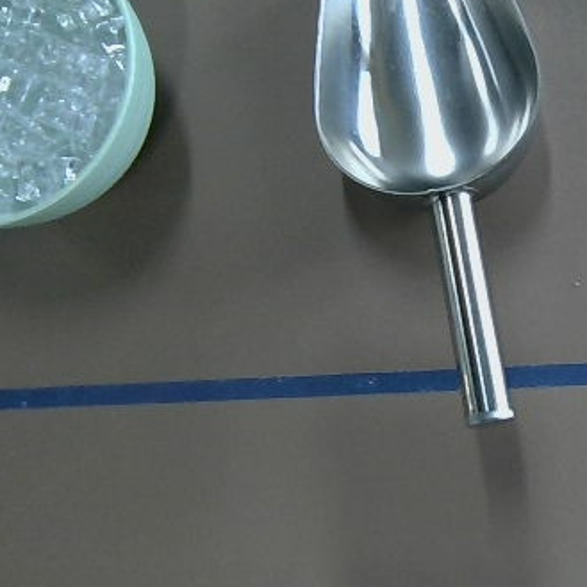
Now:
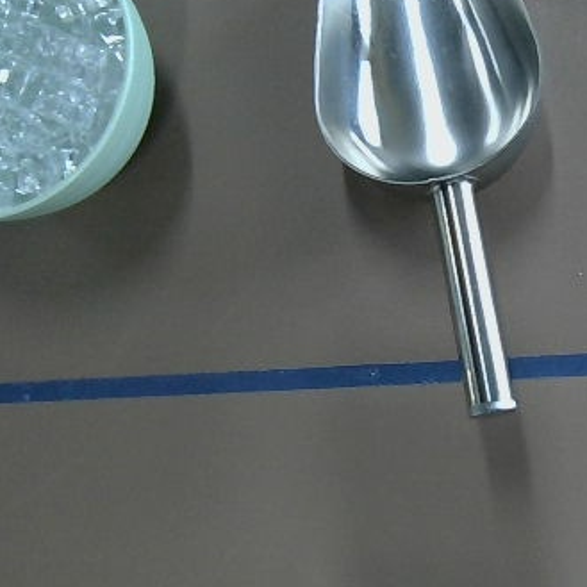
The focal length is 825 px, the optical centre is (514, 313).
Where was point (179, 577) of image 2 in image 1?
[175, 583]
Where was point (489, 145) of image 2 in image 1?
[488, 156]
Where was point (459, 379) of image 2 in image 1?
[457, 388]
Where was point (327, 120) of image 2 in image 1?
[327, 130]
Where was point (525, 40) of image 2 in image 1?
[524, 53]
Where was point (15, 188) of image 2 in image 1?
[15, 195]
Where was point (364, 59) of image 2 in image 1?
[364, 70]
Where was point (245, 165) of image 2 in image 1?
[244, 173]
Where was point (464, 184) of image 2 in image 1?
[463, 195]
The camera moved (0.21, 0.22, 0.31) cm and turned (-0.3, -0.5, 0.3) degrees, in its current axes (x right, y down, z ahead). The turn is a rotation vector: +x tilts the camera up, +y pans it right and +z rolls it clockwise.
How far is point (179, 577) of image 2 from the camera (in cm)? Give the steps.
In image 1: (175, 583)
Lens distortion: small
Corrected for the turn = (175, 583) rotated by (0.3, 0.5, -0.3) degrees = (185, 579)
Shift in x = 185 - 179 = 6 px, too small to triangulate
Depth by eye: about 37.7 cm
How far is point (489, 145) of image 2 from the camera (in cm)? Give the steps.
In image 1: (488, 156)
Lens distortion: small
Corrected for the turn = (488, 156) rotated by (0.3, 0.5, -0.3) degrees = (494, 152)
Shift in y = 152 - 145 = 7 px, too small to triangulate
Depth by eye: about 34.4 cm
